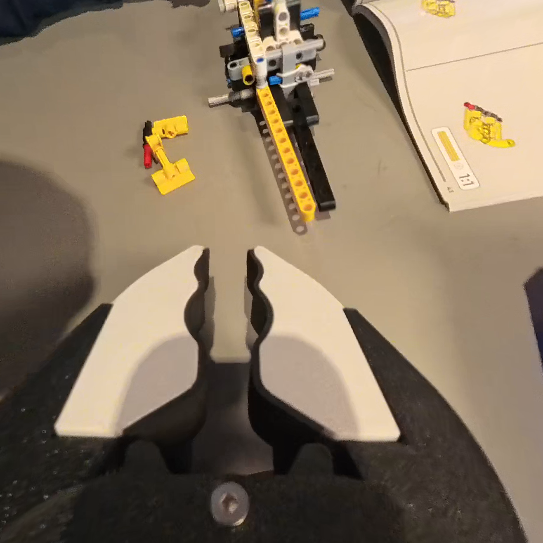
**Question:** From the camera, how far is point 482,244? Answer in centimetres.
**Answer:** 18.3 centimetres from the camera.

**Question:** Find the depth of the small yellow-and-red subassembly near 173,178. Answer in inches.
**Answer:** 8.1 inches or so.

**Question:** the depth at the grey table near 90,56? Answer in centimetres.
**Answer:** Looks like 27.4 centimetres.

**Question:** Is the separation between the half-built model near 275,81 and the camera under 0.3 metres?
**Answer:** yes

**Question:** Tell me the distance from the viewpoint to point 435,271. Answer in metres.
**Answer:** About 0.177 metres.

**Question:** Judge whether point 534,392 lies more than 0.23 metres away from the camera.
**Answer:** no

